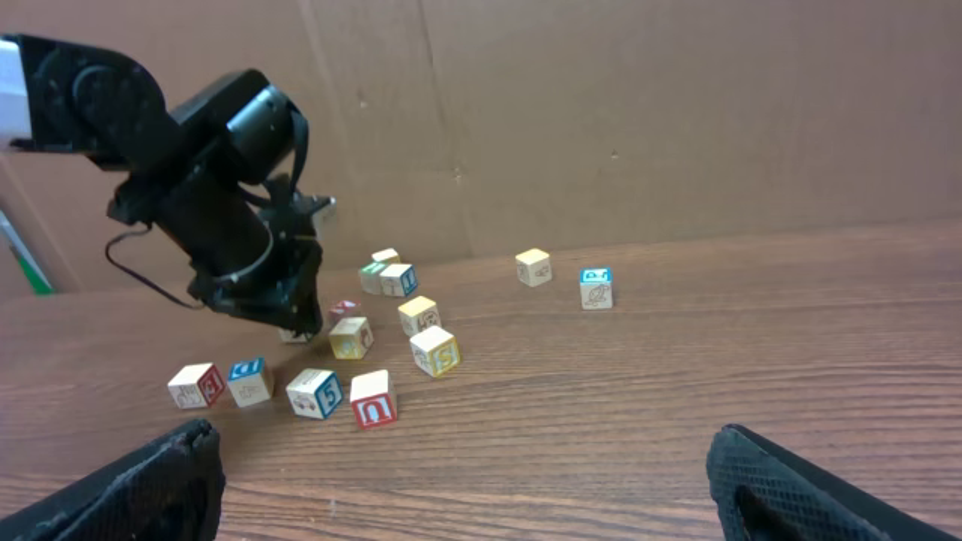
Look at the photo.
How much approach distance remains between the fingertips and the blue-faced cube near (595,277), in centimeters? 36.2 cm
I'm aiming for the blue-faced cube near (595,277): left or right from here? right
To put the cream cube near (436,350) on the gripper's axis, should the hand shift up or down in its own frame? down
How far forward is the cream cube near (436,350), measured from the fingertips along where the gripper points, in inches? 11.2 in
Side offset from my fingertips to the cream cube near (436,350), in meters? left 0.037 m
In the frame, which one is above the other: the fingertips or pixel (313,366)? pixel (313,366)
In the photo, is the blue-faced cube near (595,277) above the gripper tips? yes
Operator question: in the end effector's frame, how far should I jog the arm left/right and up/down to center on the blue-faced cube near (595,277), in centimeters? right 11.5 cm and down 13.6 cm
